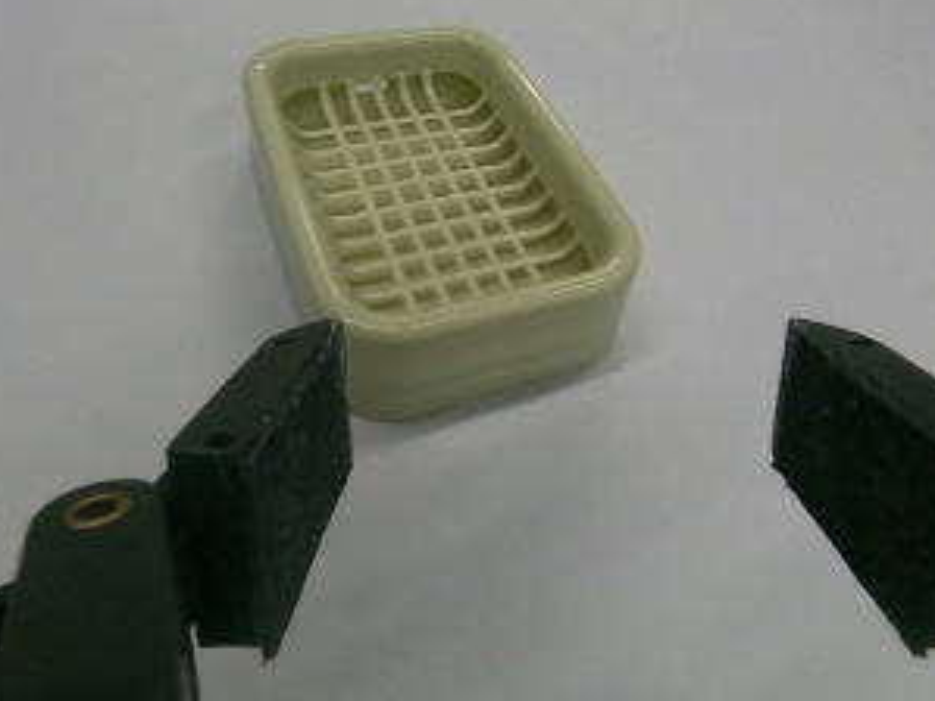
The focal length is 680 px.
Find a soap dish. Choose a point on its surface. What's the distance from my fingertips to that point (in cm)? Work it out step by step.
Where the fingertips would meet: at (549, 370), depth ≈ 11.4 cm
Soap dish: at (439, 211), depth ≈ 19.8 cm
Ahead = object depth - fingertip depth = 19.8 - 11.4 = 8.4 cm
Right of the fingertips ≈ -2.5 cm
Down from the fingertips ≈ -4.1 cm
Straight-line distance = sqrt(ahead^2 + right^2 + down^2) = sqrt(8.4^2 + (-2.5)^2 + (-4.1)^2) = 9.7 cm
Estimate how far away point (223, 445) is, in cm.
7.1
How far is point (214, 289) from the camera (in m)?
0.188
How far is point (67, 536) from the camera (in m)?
0.063
